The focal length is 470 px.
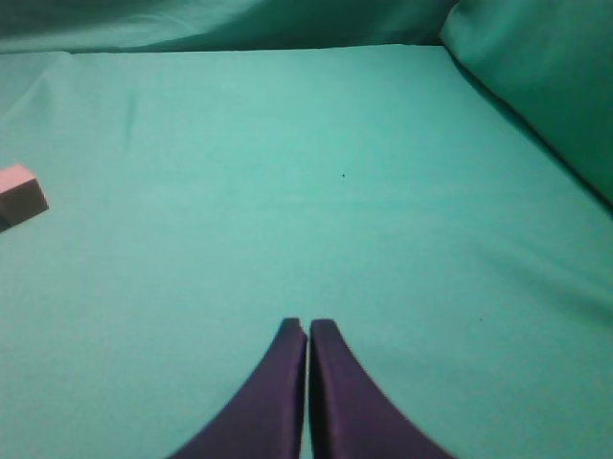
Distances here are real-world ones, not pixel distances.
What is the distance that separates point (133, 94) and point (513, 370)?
479 millimetres

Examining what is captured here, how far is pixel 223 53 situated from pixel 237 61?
0.132 feet

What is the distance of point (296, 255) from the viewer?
31.8cm

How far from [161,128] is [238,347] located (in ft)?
0.941

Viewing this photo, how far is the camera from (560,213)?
368 mm

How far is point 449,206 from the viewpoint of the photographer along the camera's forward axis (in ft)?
1.206

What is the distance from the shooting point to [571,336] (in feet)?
0.912

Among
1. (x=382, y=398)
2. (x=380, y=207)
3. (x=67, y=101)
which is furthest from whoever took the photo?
(x=67, y=101)

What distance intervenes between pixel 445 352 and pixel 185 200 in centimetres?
22.1

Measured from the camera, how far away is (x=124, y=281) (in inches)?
11.82

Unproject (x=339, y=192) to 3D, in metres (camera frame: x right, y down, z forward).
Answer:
(0.025, -0.016, 0.380)

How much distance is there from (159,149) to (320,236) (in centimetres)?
19.6

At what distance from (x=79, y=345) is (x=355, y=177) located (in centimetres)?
24.0

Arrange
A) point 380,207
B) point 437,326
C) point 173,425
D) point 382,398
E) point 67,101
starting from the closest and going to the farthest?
point 382,398
point 173,425
point 437,326
point 380,207
point 67,101

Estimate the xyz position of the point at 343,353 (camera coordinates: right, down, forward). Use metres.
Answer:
(0.007, 0.029, 0.096)

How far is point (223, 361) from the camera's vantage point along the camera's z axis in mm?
255

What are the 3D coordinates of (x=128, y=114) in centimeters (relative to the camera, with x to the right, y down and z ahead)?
(-19.1, -10.5, 50.3)

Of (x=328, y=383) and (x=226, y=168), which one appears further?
(x=226, y=168)

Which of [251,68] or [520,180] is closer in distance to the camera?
[520,180]

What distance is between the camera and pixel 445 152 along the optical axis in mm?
431

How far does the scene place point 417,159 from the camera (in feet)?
1.385

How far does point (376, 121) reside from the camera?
1.570 ft

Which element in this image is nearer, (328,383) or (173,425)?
(328,383)
